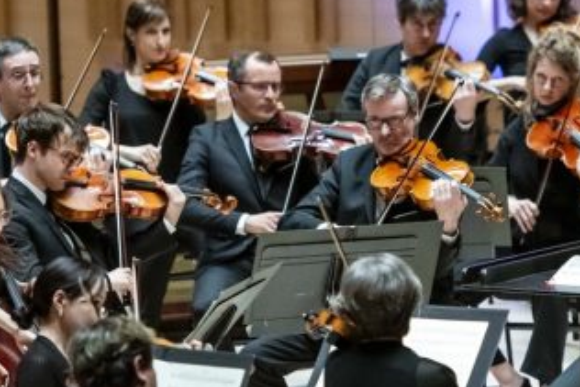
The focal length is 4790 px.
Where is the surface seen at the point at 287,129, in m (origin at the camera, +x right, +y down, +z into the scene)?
(-0.01, -0.21, 15.34)

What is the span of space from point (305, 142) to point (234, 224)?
22.1 inches

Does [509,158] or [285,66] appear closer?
[509,158]

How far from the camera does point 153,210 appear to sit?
14.9m

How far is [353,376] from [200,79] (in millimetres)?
7102

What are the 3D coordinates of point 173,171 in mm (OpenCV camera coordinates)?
(-404, -76, 16647)

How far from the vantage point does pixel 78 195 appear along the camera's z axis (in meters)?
13.4

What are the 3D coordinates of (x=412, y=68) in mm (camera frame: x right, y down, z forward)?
(432, -442, 16982)

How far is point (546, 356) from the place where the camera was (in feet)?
49.2

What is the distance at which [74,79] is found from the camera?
2026 centimetres

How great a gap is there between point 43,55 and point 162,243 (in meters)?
4.74

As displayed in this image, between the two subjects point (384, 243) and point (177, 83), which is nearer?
point (384, 243)

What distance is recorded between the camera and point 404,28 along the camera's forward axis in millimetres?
17109

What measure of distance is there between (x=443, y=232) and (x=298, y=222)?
0.54 m

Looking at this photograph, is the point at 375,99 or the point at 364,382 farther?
the point at 375,99

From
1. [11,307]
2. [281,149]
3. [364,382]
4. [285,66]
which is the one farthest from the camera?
[285,66]

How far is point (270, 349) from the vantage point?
14.0 metres

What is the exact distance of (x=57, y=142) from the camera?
43.3ft

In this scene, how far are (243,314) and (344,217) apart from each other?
160 cm

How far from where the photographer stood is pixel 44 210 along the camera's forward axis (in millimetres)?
13239

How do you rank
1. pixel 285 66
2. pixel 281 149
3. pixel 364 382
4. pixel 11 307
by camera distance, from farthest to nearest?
pixel 285 66
pixel 281 149
pixel 11 307
pixel 364 382

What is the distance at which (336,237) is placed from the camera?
509 inches

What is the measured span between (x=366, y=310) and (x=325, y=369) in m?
0.22
